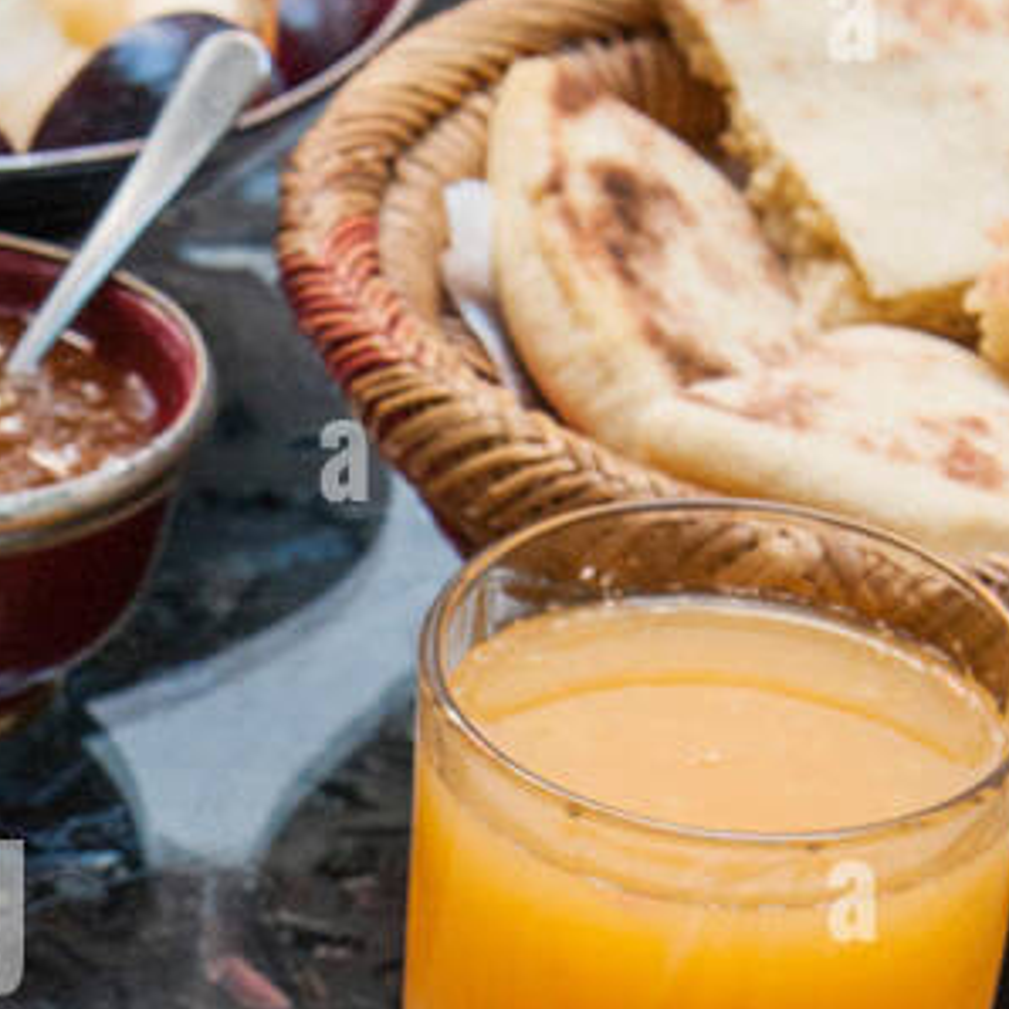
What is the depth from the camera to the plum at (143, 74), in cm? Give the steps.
Edges: (35, 151), (230, 24)
True size across the line of sight ≈ 3.6 cm
Apparent size = √((230 - 35)² + (151 - 24)²) = 233 px
Focal length ≈ 5290 px
Depth = focal length · true size / apparent size = 5290 · 3.6 / 233 = 81.7 cm
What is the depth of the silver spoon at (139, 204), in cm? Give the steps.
Edges: (255, 37), (12, 379)
True size across the line of sight ≈ 6.4 cm
Apparent size = √((255 - 12)² + (379 - 37)²) = 420 px
Depth = focal length · true size / apparent size = 5290 · 6.4 / 420 = 80.6 cm
